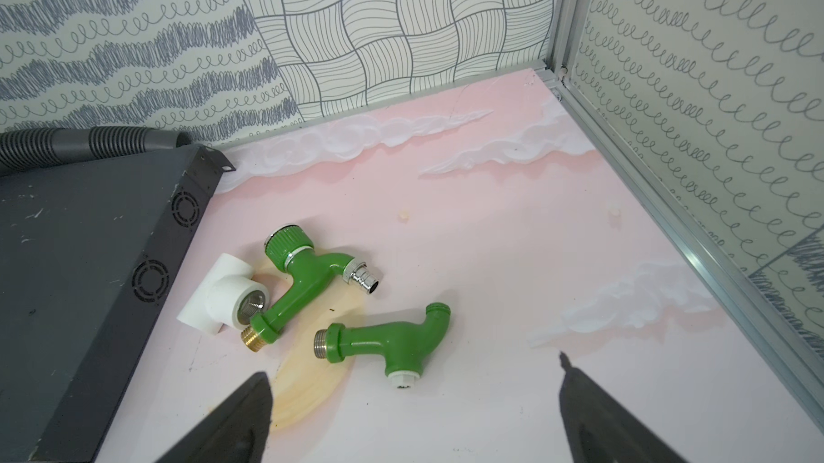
Centering the tool tip on the green tap at (403, 341) calls for a sideways translation of 0.8 cm to the left.
From the viewpoint of this photo, the green tap at (403, 341) is 22.7 cm away.
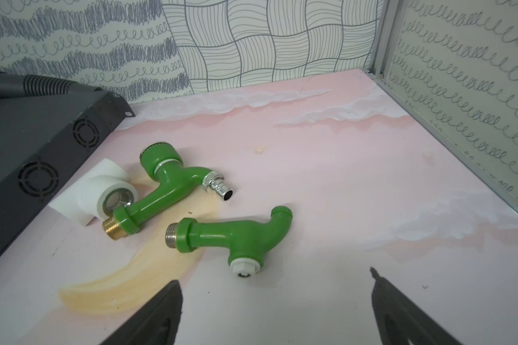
Centering the tool tip on the white tee fitting at (103, 191) calls for a sideways translation of 16.0 cm to the left.
From the viewpoint of this photo, the white tee fitting at (103, 191) is 18.5 cm away.
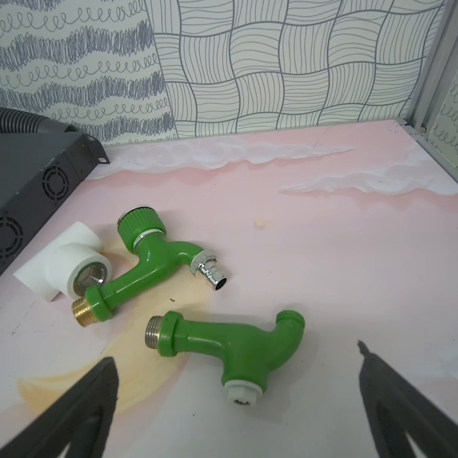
Centering the tool tip on the white tee fitting at (70, 266) calls for a sideways translation of 12.9 cm to the left.
From the viewpoint of this photo, the white tee fitting at (70, 266) is 19.7 cm away.
